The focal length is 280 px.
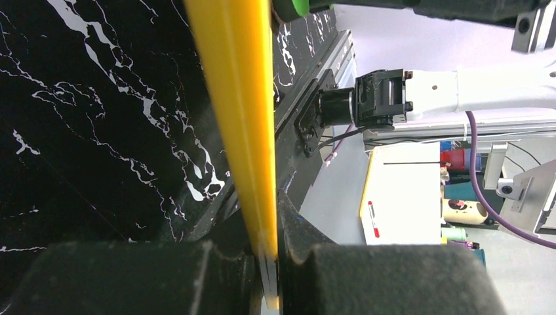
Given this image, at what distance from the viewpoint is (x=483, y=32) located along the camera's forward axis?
578 millimetres

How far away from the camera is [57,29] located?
6.40 inches

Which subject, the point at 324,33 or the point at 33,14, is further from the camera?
the point at 324,33

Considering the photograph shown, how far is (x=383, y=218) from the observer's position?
0.949 m

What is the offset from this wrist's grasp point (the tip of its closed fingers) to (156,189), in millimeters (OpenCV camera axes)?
(-88, 5, 69)

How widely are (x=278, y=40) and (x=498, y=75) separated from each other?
286 millimetres

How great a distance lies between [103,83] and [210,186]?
0.126 meters

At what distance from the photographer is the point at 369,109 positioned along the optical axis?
0.425 meters

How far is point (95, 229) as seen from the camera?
0.588ft

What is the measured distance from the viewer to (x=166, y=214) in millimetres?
227

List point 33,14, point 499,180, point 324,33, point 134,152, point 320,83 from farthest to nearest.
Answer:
point 499,180
point 324,33
point 320,83
point 134,152
point 33,14

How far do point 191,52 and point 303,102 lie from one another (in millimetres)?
241

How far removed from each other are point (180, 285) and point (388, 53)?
761mm

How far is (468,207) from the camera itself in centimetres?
271.9

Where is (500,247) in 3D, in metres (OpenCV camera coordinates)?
(2.088, 0.801, 2.565)

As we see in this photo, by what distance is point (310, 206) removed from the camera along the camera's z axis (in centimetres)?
47.5

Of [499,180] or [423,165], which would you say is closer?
[499,180]

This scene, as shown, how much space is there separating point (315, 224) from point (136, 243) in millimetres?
479

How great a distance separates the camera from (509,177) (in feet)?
2.681

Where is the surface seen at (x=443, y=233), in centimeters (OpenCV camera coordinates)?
(161.1, 69.5, 265.1)

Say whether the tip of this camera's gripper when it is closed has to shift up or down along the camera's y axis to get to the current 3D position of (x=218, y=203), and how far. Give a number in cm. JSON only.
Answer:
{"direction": "down", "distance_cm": 2.5}

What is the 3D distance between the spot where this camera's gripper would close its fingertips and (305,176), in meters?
0.315

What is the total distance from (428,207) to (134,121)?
3158 millimetres

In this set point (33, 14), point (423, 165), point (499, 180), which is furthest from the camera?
point (423, 165)

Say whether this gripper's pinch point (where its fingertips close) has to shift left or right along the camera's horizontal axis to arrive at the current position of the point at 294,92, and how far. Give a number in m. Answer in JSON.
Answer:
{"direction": "right", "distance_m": 0.034}

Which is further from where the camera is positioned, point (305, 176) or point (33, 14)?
point (305, 176)

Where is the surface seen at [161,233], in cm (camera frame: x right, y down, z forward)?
(-8.8, 5.7, 22.2)
